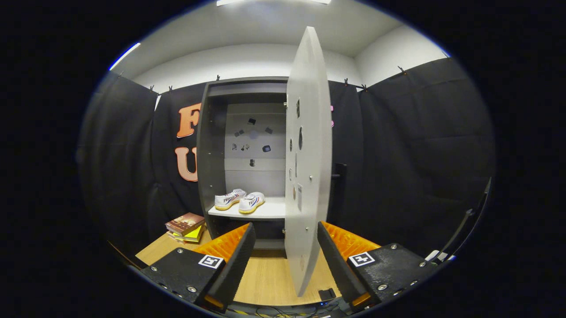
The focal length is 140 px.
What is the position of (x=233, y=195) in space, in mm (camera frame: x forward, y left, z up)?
(614, 245, -160)

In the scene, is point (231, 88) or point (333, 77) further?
point (333, 77)

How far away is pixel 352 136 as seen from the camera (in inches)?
36.61

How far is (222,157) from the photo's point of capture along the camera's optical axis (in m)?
0.730

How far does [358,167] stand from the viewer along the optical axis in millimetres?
944

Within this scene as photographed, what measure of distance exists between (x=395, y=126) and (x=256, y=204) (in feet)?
3.092

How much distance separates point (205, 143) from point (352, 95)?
1048 mm

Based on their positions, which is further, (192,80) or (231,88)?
(192,80)

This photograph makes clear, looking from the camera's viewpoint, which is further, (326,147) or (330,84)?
(330,84)

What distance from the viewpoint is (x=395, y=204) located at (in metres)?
0.683

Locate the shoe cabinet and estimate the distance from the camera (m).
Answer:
(212, 168), 0.592 m

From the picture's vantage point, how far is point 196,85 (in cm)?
74.8

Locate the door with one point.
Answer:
[307, 154]

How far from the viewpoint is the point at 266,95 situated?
0.517 metres

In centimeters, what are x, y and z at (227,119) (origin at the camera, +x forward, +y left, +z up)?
(75.0, 34.7, 29.7)

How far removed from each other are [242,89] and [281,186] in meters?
0.608

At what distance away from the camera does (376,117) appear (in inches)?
32.41

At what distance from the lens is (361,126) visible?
3.024 ft

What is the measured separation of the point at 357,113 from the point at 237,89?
0.842 metres
